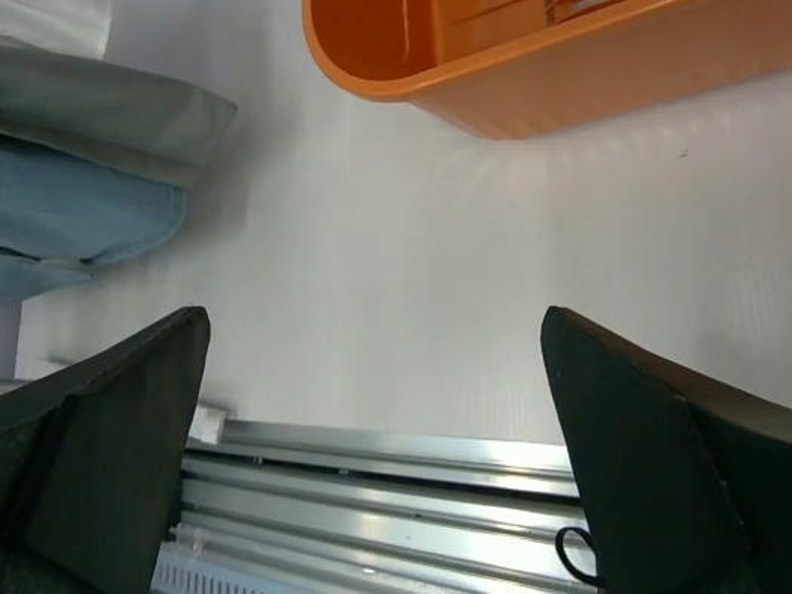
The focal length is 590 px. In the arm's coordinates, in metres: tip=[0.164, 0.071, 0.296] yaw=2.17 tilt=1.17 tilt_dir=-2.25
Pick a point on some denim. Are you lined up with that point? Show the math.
Denim: at (9, 220)
Spot straight below the gripper: (632, 344)
Gap right in the image ≈ -0.394 m
Gap up in the image ≈ 0.096 m
Image right, in the arm's axes = (cos(yaw), sin(yaw)) = (cos(2.17), sin(2.17)) = (-0.564, 0.826)
Image up, in the arm's axes = (-sin(yaw), cos(yaw)) = (-0.826, -0.564)
Move = gap right × image right + gap up × image up = -0.394 × (-0.564, 0.826) + 0.096 × (-0.826, -0.564) = (0.143, -0.380) m
Goal = tip + move = (0.164, 0.071) + (0.143, -0.380) = (0.307, -0.309) m
Distance to move = √(0.143² + (-0.380)²) = 0.406 m
Lined up (within 0.02 m)? 0.406 ≥ 0.02, so no
